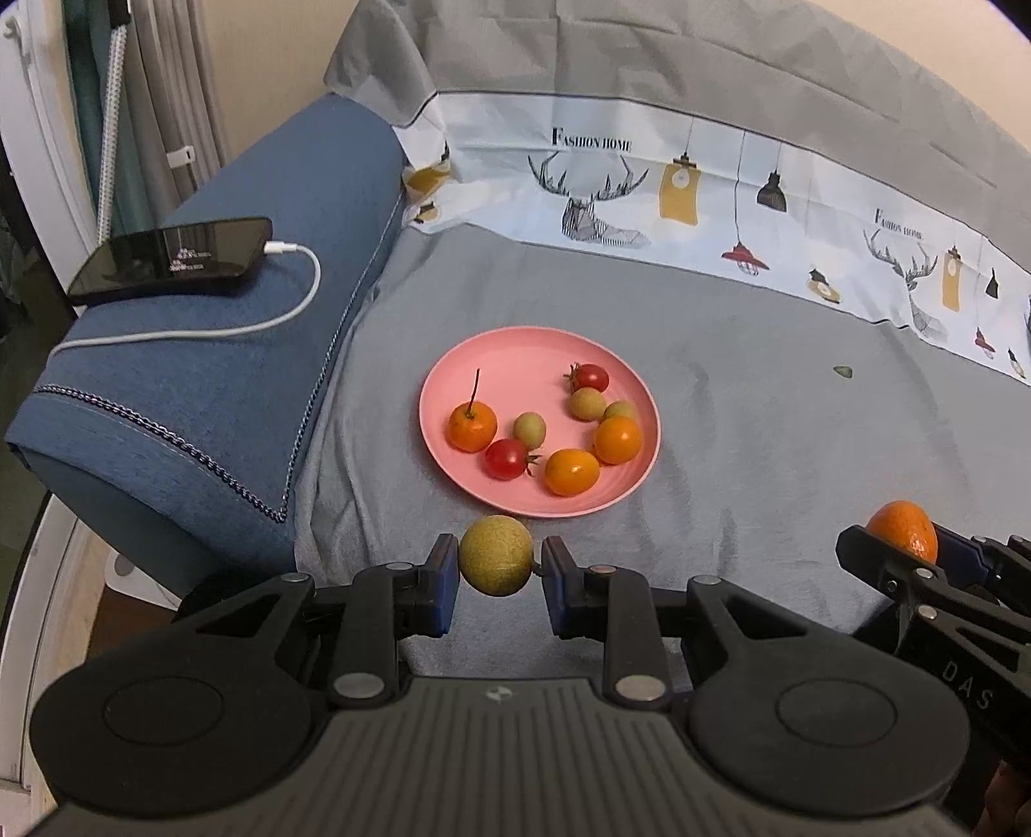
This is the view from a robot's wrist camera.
**Question:** Should a gripper that must stay clear of the round yellow-green fruit at (495, 547) avoid moving right from the phone, as seen by the camera?
**Answer:** yes

**Question:** With a gradient filter shading the lower part of the frame, which of the round yellow-green fruit at (495, 547) or the phone receives heavier shading?
**Answer:** the round yellow-green fruit

**Question:** If this photo were printed and then turned round through a half circle, which side would the phone be on, left or right?
**Answer:** right

**Question:** If the camera may only move in a straight line, which of the phone or the round yellow-green fruit at (495, 547) is the longer trip to bump?
**Answer:** the phone

